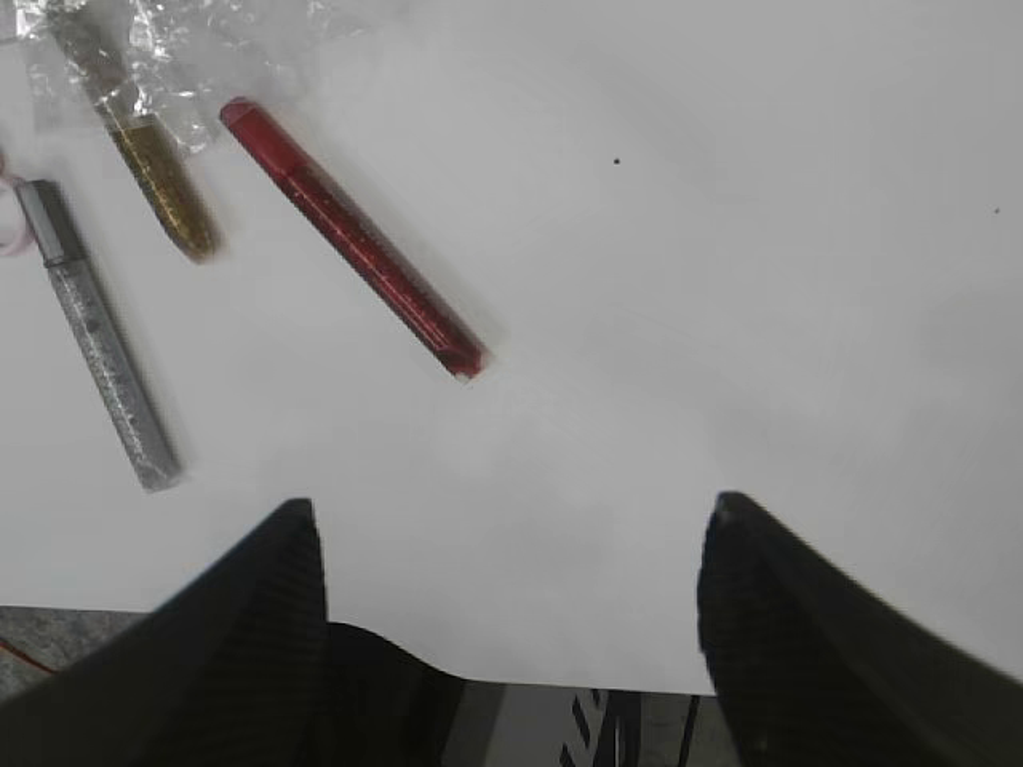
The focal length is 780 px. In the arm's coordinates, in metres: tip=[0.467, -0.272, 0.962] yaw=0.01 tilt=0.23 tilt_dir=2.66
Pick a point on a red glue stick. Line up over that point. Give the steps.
Red glue stick: pixel (354, 238)
Spot straight below the gripper: (593, 277)
Gap right in the image ≈ -0.086 m
Gap up in the image ≈ 0.012 m
Image right, in the arm's axes = (cos(yaw), sin(yaw)) = (cos(0.01), sin(0.01)) = (1.000, 0.010)
Image up, in the arm's axes = (-sin(yaw), cos(yaw)) = (-0.010, 1.000)
Move = gap right × image right + gap up × image up = -0.086 × (1.000, 0.010) + 0.012 × (-0.010, 1.000) = (-0.086, 0.011) m
Goal = tip + move = (0.467, -0.272) + (-0.086, 0.011) = (0.381, -0.261) m
Distance to move = √((-0.086)² + 0.011²) = 0.087 m
Lined up already (within 0.02 m)? 0.087 ≥ 0.02, so no
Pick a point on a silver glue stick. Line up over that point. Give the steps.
Silver glue stick: pixel (98, 336)
Spot straight below the gripper: (593, 277)
Gap right in the image ≈ -0.192 m
Gap up in the image ≈ -0.030 m
Image right, in the arm's axes = (cos(yaw), sin(yaw)) = (cos(0.01), sin(0.01)) = (1.000, 0.010)
Image up, in the arm's axes = (-sin(yaw), cos(yaw)) = (-0.010, 1.000)
Move = gap right × image right + gap up × image up = -0.192 × (1.000, 0.010) + (-0.030) × (-0.010, 1.000) = (-0.192, -0.032) m
Goal = tip + move = (0.467, -0.272) + (-0.192, -0.032) = (0.275, -0.304) m
Distance to move = √((-0.192)² + (-0.032)²) = 0.195 m
Lined up already (within 0.02 m)? 0.195 ≥ 0.02, so no
